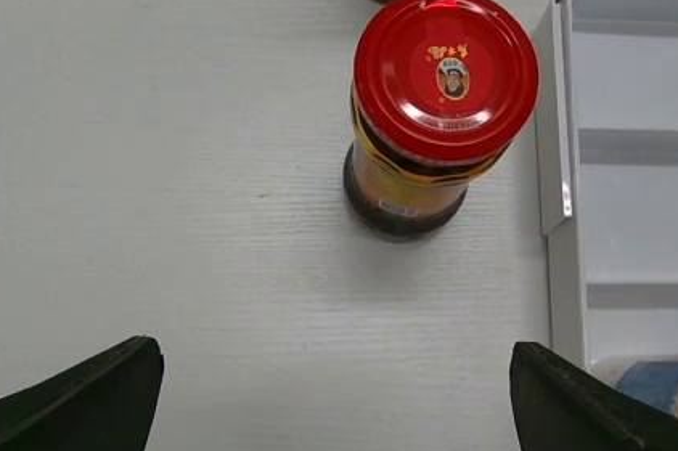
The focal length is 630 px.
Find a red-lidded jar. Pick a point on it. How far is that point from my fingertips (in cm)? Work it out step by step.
Where the fingertips would meet: pixel (331, 354), depth: about 14.9 cm
Red-lidded jar: pixel (447, 65), depth: about 21.9 cm
Ahead = object depth - fingertip depth = 21.9 - 14.9 = 7.0 cm
Right of the fingertips: about 3.8 cm
Down from the fingertips: about -9.3 cm
Straight-line distance = sqrt(ahead^2 + right^2 + down^2) = sqrt(7.0^2 + 3.8^2 + (-9.3)^2) = 12.2 cm
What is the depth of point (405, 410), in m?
0.33
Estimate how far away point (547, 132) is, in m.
0.34
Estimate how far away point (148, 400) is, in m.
0.14
